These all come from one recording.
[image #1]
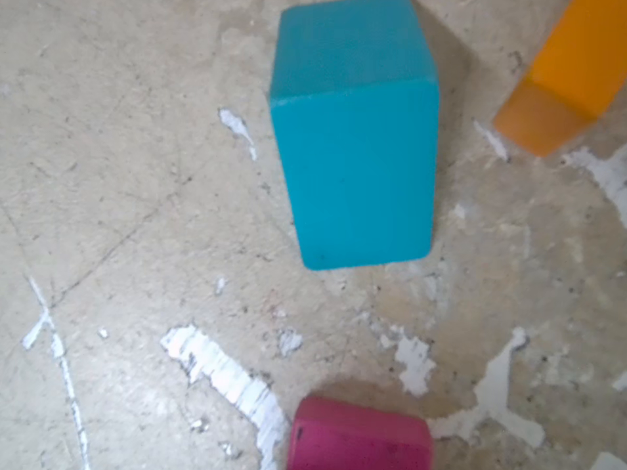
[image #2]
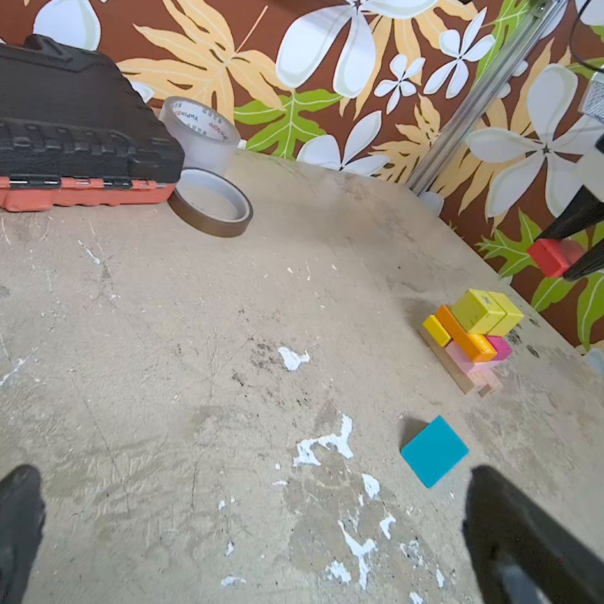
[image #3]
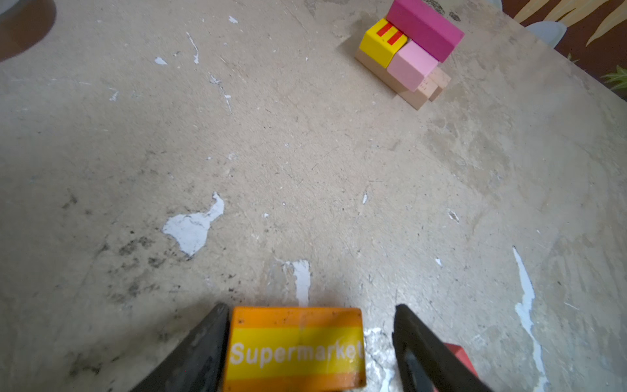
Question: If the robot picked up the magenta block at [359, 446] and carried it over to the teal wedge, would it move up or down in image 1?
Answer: up

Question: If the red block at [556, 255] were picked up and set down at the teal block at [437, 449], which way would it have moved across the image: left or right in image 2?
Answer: left

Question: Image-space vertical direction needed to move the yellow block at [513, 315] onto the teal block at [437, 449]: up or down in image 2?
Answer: down

